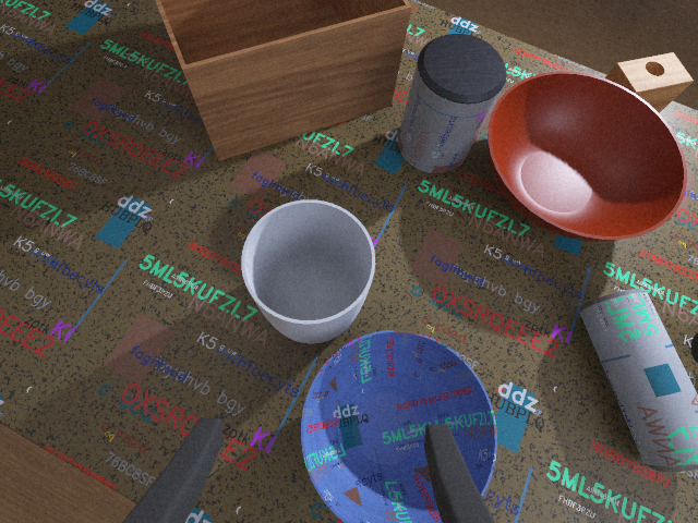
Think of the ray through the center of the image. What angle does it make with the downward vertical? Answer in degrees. 21
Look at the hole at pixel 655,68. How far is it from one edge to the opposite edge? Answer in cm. 2.0
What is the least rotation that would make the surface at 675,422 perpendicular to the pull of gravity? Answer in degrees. 27
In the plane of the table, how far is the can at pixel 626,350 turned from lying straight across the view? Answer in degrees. 77
